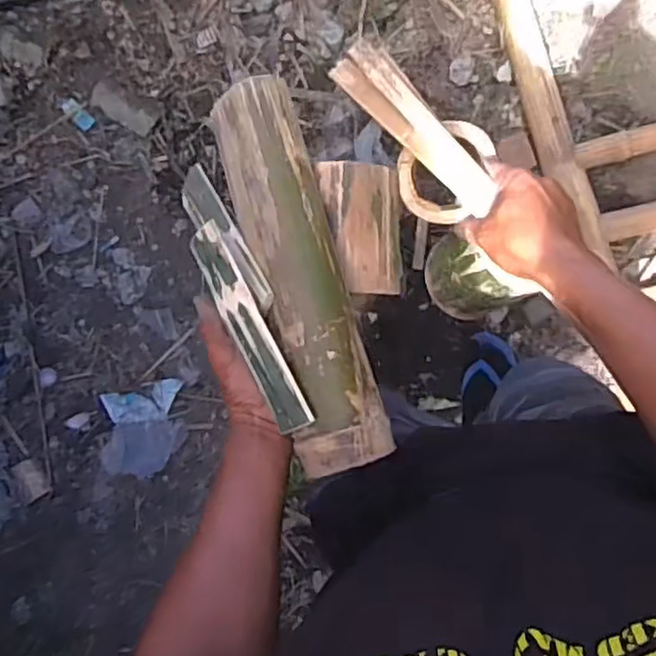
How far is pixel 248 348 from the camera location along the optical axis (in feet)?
1.673

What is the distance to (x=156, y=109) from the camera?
1.606m

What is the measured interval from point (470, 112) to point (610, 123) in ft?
0.963

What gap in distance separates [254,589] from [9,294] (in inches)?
53.79

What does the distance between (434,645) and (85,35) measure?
5.585ft

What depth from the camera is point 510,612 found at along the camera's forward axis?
32.2 cm

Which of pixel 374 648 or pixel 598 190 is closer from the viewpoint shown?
pixel 374 648

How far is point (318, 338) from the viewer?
509mm

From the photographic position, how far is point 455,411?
141.9 centimetres

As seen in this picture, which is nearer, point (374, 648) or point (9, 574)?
point (374, 648)

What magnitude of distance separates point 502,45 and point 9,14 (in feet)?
3.800

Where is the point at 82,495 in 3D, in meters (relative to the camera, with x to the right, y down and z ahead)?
(-0.537, 0.366, 1.507)

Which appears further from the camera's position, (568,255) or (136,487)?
(136,487)

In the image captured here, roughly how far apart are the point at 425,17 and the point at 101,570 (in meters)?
1.393

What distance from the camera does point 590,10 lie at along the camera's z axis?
4.819ft

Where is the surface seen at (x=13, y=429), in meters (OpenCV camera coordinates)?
(-0.720, 0.233, 1.572)

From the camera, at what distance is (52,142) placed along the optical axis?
5.417 ft

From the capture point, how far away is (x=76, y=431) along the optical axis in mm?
1551

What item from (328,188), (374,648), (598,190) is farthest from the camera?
(598,190)

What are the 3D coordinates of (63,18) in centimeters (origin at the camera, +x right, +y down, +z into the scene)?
(-63.0, -73.8, 163.9)

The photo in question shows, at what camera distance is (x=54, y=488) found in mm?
1528

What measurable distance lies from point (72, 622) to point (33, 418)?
451 millimetres

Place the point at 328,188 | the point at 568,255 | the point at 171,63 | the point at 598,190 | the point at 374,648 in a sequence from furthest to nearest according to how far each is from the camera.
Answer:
the point at 171,63 → the point at 598,190 → the point at 328,188 → the point at 568,255 → the point at 374,648
